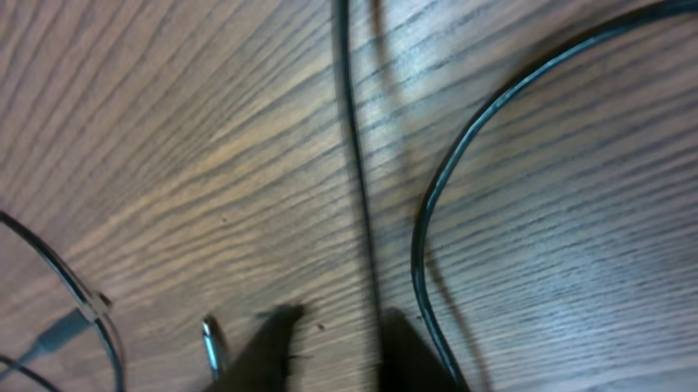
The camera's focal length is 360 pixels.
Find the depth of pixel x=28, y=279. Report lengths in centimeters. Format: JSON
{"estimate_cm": 25}
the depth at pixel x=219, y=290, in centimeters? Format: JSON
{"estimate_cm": 19}
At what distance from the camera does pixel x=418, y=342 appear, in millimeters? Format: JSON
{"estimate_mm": 76}
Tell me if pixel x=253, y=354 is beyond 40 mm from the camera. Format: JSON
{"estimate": true}
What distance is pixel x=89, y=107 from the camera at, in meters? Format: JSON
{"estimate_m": 0.17}
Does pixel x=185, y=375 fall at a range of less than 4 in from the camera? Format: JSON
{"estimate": false}
